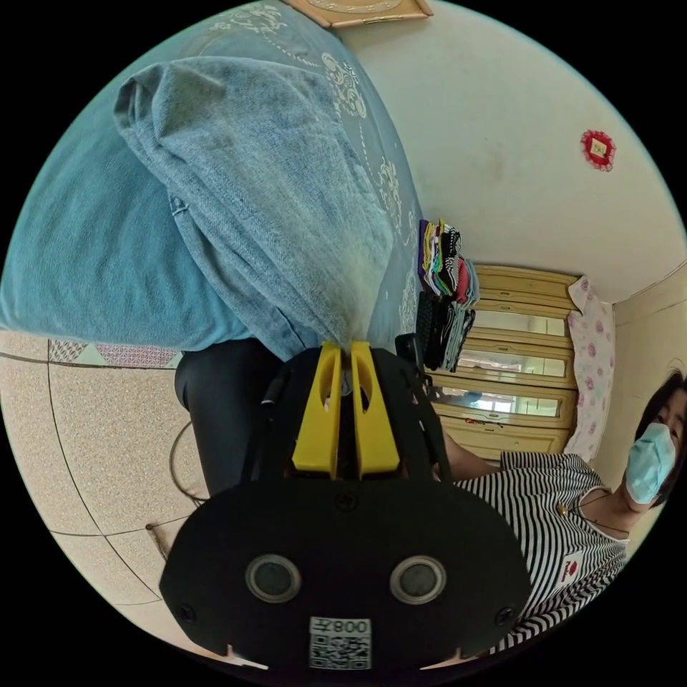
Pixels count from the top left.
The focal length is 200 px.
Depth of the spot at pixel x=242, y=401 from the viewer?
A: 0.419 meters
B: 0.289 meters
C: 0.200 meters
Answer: C
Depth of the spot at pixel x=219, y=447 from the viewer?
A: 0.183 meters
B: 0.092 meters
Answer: A
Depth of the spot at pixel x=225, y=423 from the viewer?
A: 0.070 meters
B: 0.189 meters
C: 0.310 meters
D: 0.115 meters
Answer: B
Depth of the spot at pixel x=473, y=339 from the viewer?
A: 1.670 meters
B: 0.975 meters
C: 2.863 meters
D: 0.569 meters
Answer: A
